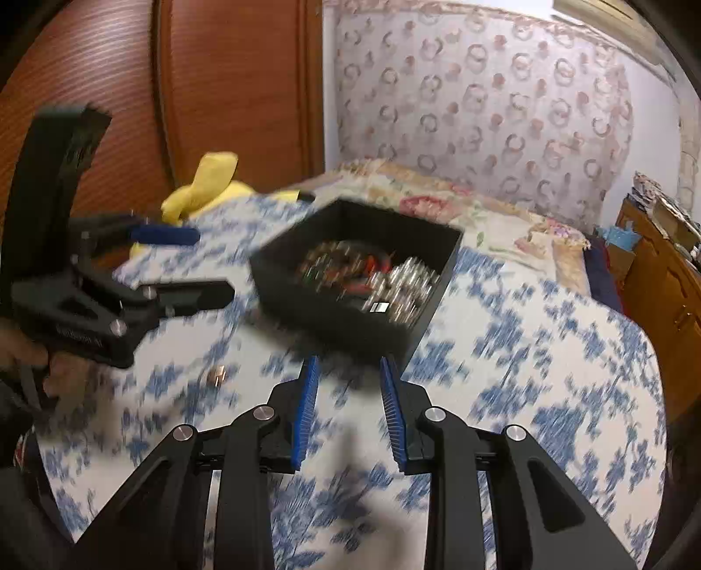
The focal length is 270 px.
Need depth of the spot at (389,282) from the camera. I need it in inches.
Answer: Its depth is about 8.8 in.
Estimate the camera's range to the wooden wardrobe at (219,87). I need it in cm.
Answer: About 66.4 cm from the camera.
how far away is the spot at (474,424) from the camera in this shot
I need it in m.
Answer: The camera is 0.147 m from the spot at (474,424).
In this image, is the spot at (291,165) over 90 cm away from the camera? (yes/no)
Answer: Yes
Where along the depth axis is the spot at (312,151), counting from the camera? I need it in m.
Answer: It's 1.289 m away.
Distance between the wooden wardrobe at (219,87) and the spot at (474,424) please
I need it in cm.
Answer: Roughly 111.4 cm in a straight line.
